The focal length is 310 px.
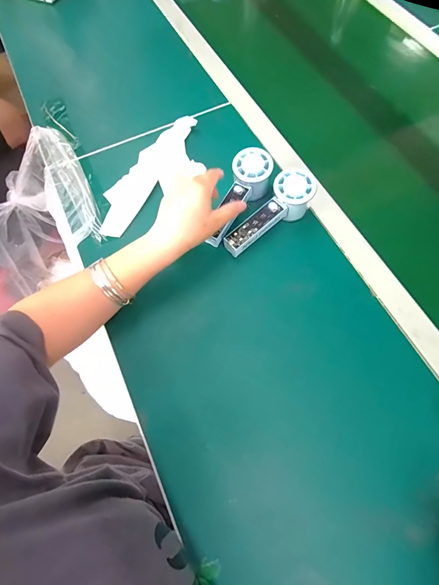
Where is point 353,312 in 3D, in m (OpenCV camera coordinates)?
(0.191, 0.026, 0.447)

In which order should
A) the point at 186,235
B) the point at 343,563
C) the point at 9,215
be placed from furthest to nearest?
1. the point at 9,215
2. the point at 343,563
3. the point at 186,235

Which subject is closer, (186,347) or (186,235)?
(186,235)

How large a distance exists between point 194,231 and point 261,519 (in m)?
0.41

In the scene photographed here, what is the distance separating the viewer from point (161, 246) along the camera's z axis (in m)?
0.36

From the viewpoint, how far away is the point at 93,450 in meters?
0.51

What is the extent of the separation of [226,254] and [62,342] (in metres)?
0.24

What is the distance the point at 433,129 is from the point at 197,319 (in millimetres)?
511

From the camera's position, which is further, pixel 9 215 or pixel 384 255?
pixel 9 215

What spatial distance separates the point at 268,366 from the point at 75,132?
1.725ft

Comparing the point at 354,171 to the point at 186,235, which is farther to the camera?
the point at 354,171

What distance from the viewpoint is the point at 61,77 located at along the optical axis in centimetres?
58.6

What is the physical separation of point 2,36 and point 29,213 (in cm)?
38.9

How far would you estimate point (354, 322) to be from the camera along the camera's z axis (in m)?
0.45

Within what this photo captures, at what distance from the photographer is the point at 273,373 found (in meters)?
0.47

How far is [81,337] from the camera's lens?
367 mm

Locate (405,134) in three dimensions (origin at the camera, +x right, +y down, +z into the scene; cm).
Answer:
(31.8, -27.3, 52.4)

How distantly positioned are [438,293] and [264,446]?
0.36m

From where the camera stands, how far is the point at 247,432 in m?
0.47

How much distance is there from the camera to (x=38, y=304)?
0.33 meters

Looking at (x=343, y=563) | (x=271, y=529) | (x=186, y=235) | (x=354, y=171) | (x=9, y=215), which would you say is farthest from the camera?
(x=9, y=215)

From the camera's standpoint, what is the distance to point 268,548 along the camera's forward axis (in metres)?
0.43

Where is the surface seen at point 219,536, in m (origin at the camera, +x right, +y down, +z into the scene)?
(-0.001, 0.340, 0.453)
